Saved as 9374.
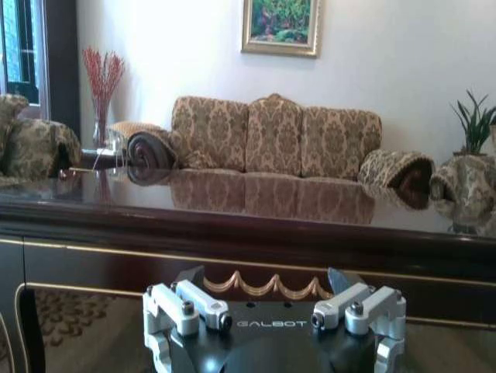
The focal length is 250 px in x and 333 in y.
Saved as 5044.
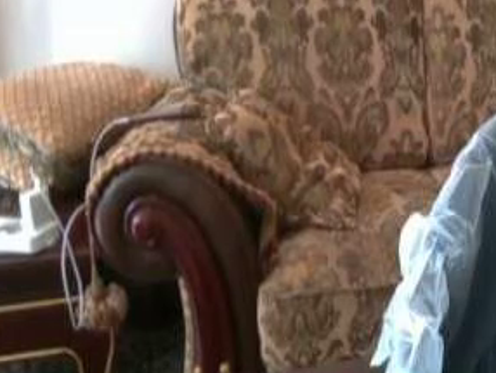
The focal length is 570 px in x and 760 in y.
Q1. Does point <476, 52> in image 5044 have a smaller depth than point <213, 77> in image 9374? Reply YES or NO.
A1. YES

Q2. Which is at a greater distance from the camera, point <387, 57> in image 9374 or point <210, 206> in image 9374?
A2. point <387, 57> in image 9374

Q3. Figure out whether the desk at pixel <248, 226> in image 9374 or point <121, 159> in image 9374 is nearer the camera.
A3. the desk at pixel <248, 226> in image 9374

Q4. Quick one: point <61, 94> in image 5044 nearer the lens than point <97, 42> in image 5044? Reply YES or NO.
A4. YES

